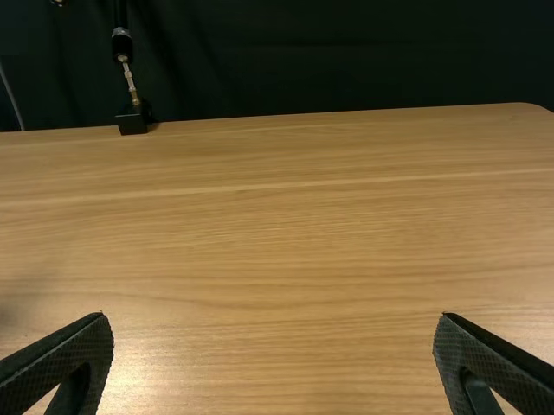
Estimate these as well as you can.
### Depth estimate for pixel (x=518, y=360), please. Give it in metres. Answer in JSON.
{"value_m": 0.064}

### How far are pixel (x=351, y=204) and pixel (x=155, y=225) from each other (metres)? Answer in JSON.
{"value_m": 0.218}

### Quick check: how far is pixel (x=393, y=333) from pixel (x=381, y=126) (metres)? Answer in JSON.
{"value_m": 0.380}

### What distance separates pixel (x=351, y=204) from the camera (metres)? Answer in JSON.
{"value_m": 0.378}

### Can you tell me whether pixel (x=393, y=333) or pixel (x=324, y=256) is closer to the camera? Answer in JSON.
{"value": "pixel (x=393, y=333)"}

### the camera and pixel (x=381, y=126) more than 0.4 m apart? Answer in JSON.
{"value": true}

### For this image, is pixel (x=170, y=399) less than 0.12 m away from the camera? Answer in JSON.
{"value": false}

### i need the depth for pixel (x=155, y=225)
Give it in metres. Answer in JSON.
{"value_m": 0.368}

